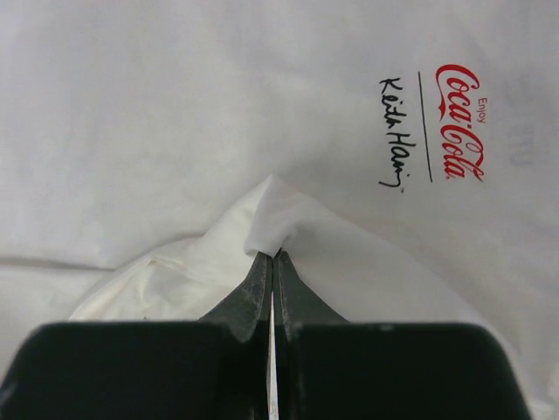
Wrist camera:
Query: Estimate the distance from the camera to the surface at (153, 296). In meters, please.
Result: 0.271 m or so.
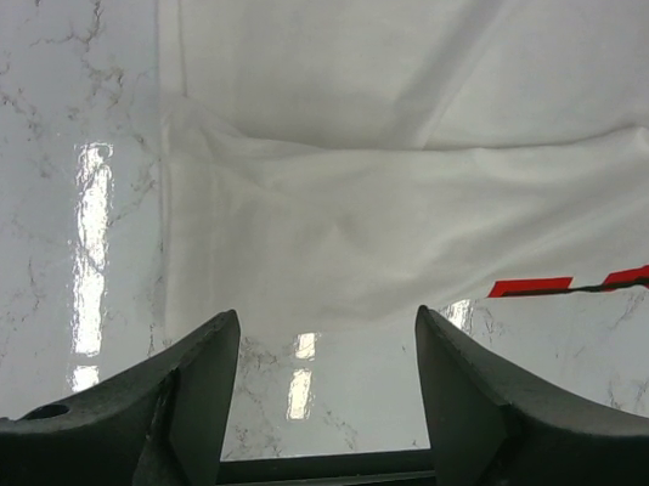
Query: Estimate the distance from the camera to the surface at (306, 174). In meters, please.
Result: 0.291 m or so.
